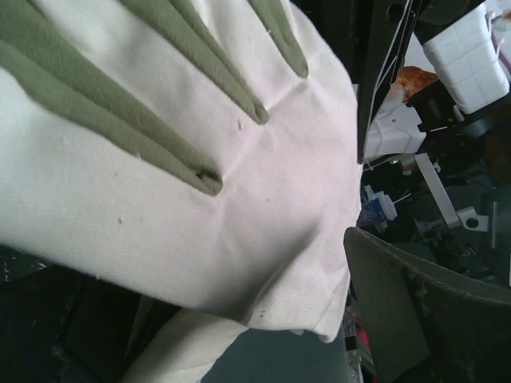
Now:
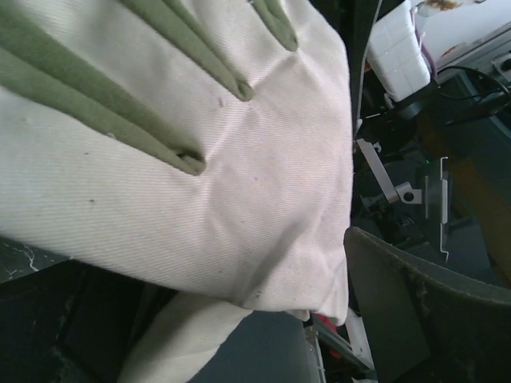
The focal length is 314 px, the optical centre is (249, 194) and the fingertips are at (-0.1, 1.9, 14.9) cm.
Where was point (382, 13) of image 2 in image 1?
[451, 21]
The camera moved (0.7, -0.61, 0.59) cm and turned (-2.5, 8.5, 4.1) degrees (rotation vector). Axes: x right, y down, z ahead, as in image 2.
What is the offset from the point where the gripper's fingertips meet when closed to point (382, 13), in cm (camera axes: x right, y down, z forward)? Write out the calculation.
Same point in image 1: (451, 21)
Lens distortion: small
Without the rotation = (451, 21) rotated by (2.5, -8.5, -4.1) degrees = (382, 5)
Shift in y = 5 - 13 = -8 px, too small to triangulate
Depth ~ 29.0 cm
Right of the camera ~ 12.4 cm
Down from the camera ~ -16.9 cm
From the fingertips = (right, down, depth) - fingertips = (12.4, -16.9, 29.0) - (-0.1, 1.9, 14.9) = (12.5, -18.8, 14.1) cm
Between the fingers? no
